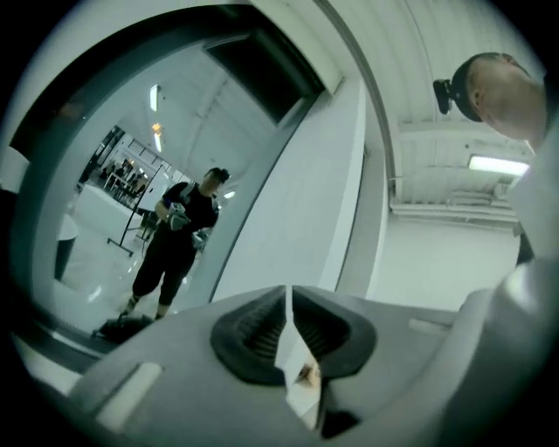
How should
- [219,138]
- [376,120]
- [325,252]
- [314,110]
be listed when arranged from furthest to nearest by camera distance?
[219,138] > [376,120] > [314,110] > [325,252]

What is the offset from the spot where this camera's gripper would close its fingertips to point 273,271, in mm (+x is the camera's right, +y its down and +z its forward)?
(-29, 63, 179)

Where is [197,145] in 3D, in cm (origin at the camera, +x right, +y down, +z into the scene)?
(-189.7, -169.6, 239.6)

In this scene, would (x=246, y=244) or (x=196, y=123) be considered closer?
(x=246, y=244)

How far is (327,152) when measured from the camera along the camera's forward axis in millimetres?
377

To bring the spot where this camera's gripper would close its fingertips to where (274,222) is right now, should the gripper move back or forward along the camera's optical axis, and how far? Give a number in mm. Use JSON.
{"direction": "forward", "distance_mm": 260}

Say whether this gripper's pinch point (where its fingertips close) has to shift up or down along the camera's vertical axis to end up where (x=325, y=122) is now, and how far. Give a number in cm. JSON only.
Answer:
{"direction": "up", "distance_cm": 48.5}

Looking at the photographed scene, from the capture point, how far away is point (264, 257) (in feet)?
1.08

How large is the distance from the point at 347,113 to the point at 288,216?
0.51 meters

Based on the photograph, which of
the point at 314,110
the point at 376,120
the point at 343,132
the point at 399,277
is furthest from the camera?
the point at 399,277

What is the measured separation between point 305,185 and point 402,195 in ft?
7.33

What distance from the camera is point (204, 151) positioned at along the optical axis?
2.56m

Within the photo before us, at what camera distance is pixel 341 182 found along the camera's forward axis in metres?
0.29

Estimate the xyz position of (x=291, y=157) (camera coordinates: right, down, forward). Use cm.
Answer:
(3.4, -25.6, 49.8)

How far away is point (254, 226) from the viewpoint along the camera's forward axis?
426 mm

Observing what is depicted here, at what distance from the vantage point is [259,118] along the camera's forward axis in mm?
1627

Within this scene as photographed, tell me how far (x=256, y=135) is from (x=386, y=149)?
1911 millimetres

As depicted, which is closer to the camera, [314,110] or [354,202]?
[354,202]

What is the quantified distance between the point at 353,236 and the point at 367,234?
0.360 ft

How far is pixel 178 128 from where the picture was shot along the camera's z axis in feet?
6.49

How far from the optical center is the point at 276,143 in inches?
26.96

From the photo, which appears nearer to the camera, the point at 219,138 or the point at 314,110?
the point at 314,110

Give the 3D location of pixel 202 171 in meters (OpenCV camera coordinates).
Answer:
(-2.362, -1.456, 3.369)

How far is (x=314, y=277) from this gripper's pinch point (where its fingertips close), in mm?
138

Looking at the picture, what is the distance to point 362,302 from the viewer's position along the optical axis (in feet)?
0.21

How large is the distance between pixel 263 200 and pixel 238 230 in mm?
152

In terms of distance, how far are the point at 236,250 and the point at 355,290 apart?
0.84 m
